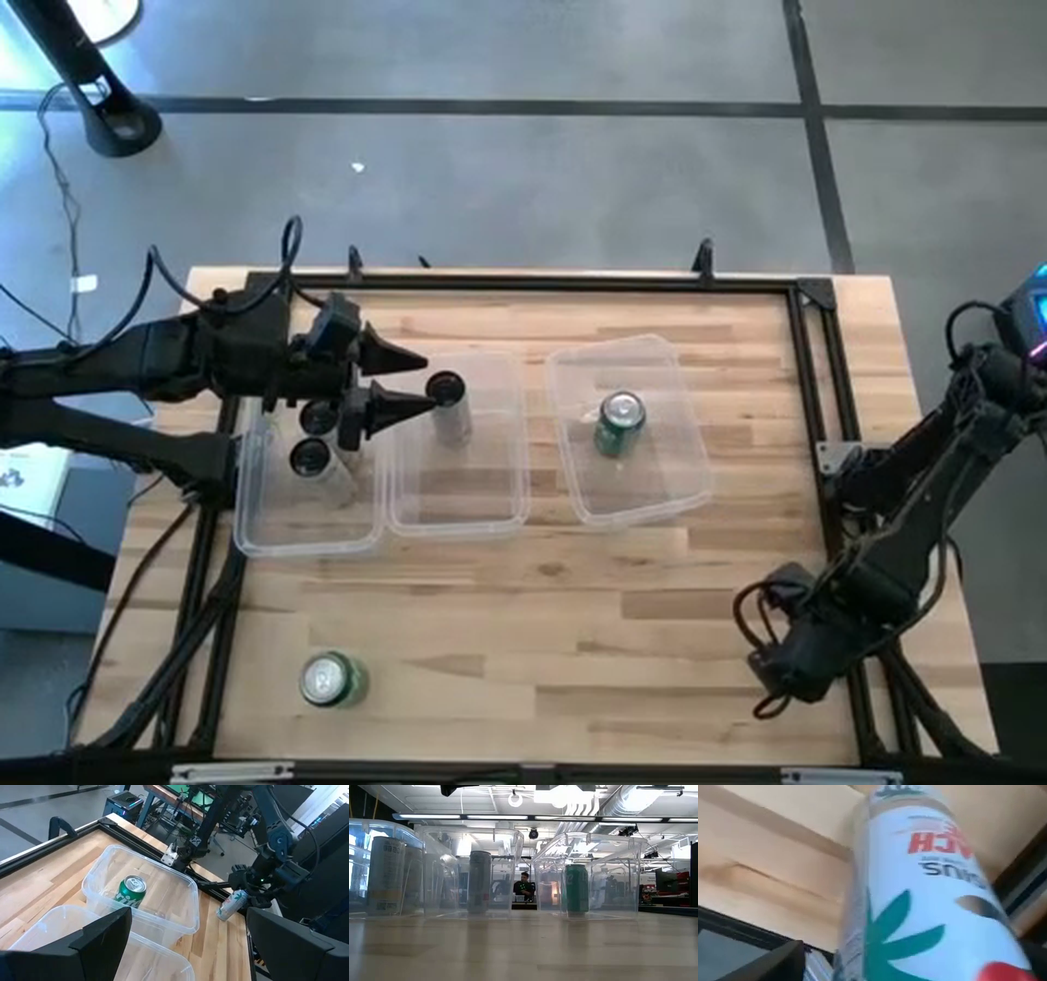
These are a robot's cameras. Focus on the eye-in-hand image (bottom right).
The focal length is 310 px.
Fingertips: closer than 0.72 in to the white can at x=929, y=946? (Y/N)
N.

